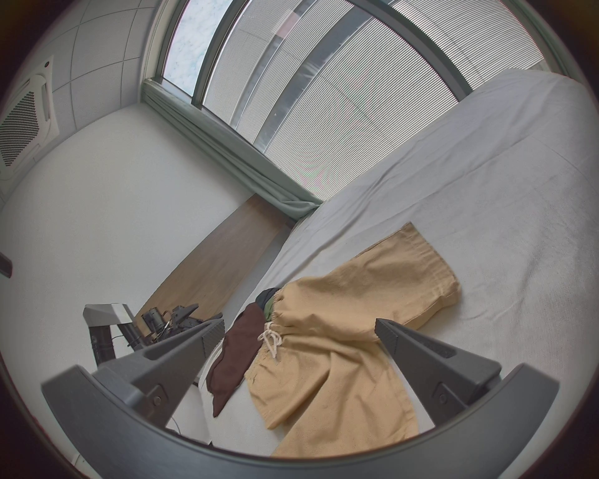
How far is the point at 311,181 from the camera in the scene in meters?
1.28

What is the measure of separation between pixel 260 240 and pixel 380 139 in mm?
1142

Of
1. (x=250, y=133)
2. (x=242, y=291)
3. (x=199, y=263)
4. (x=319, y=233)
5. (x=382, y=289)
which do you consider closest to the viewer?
(x=382, y=289)

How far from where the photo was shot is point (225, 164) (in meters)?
1.27

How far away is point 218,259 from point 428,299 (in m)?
1.12

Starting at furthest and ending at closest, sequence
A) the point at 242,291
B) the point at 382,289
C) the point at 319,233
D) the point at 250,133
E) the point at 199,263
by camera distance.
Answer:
the point at 250,133 > the point at 242,291 > the point at 199,263 > the point at 319,233 > the point at 382,289

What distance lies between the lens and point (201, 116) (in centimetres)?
106.0

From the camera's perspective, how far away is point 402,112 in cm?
73.1

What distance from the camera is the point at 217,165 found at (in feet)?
4.48

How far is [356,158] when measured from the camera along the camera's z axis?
3.401 feet

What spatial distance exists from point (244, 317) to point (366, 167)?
117.5 centimetres

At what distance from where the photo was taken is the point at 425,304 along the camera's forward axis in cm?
15.8

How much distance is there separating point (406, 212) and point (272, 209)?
4.042 ft

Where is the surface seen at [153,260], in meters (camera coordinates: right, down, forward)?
(-0.924, 0.133, 0.800)

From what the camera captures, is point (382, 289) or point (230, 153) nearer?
point (382, 289)

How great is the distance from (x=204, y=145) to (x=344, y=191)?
1.30 m

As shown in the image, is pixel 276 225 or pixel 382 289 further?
pixel 276 225

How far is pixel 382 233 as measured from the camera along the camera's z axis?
1.271 ft

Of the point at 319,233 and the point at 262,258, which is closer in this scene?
the point at 319,233

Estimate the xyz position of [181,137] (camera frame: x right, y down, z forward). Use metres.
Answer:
(-1.219, -1.046, 1.251)

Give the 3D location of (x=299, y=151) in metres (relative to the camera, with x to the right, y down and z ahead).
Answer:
(-0.005, -0.681, 1.153)

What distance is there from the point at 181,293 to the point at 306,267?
792 millimetres

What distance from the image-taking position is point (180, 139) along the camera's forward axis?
1.24 meters
